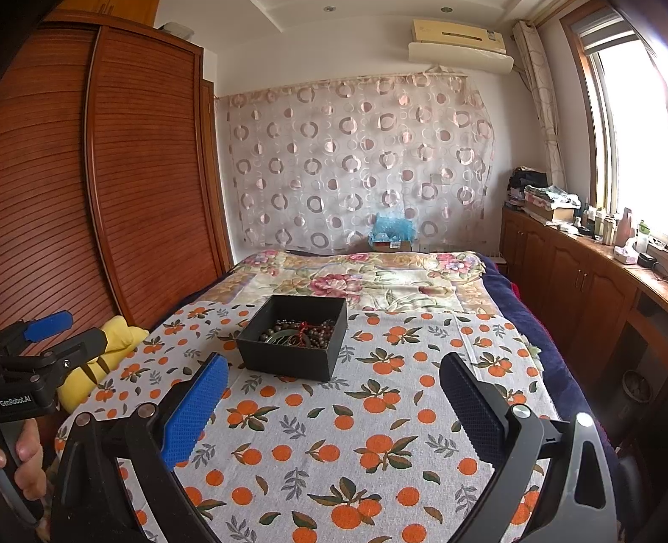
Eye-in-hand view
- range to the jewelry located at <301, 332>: 38 centimetres
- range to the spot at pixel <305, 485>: 19 centimetres
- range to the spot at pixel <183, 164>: 108 centimetres
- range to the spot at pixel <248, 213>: 231 centimetres
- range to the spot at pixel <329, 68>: 172 centimetres
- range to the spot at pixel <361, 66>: 167 centimetres
